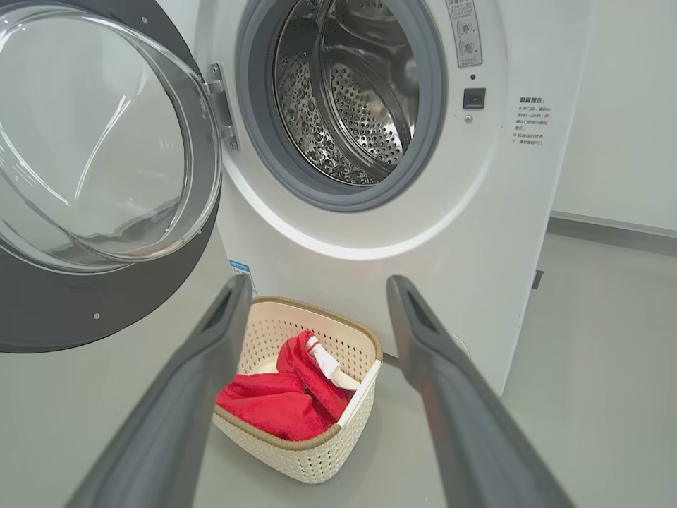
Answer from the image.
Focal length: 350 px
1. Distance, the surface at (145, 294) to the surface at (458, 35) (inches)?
19.4 in.
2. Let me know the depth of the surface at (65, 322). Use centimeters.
35.4 cm.
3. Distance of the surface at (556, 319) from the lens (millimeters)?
762 mm.
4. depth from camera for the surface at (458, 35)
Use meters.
0.399 m.
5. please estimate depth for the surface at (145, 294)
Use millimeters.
454 mm.
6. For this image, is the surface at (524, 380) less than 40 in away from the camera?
Yep.
